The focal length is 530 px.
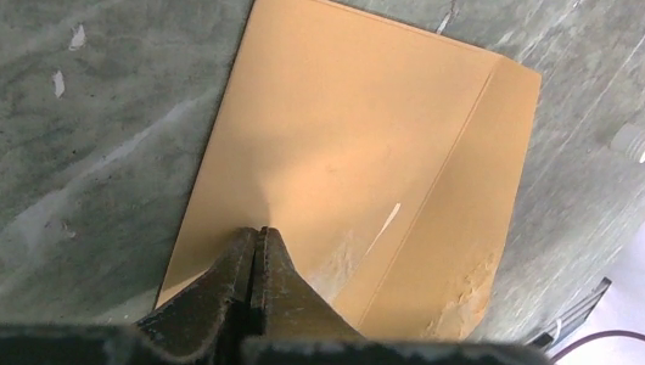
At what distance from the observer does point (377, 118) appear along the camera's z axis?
6.33 inches

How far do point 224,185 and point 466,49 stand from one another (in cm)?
9.5

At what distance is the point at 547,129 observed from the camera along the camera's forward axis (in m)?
0.27

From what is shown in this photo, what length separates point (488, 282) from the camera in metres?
0.22

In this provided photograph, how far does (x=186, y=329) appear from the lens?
0.08m

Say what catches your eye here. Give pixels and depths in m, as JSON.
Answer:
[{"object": "brown envelope", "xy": [349, 122], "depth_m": 0.152}]

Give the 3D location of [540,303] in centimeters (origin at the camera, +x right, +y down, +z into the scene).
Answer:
(20.7, 11.5, 52.1)

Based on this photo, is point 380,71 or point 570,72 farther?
point 570,72

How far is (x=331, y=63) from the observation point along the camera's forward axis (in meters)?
0.13

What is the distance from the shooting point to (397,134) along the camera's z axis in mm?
173

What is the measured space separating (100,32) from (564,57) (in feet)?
0.67

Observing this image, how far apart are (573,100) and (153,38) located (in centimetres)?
23.4

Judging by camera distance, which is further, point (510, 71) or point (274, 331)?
point (510, 71)

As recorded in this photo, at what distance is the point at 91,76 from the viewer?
0.09m

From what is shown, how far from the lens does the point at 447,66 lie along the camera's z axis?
17.2 cm

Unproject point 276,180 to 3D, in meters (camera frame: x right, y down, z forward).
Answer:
(-0.013, -0.001, 0.144)

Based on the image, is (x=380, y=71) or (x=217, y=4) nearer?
(x=217, y=4)

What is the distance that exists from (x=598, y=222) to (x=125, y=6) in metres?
0.49
